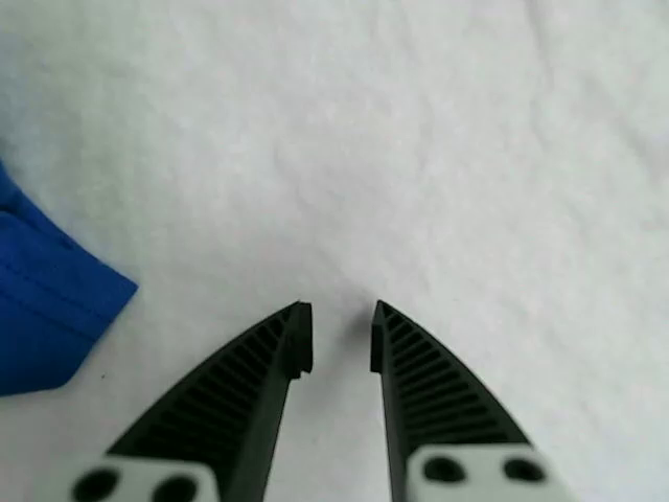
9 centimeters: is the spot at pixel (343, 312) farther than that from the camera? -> Yes
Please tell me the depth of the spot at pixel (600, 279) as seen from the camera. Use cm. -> 12.8 centimeters
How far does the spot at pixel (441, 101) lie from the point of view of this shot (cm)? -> 12.9 centimeters
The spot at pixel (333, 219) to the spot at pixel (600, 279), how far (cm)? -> 7.5 centimeters
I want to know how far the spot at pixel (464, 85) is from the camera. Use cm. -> 12.8 centimeters
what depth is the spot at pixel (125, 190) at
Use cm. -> 14.2 centimeters
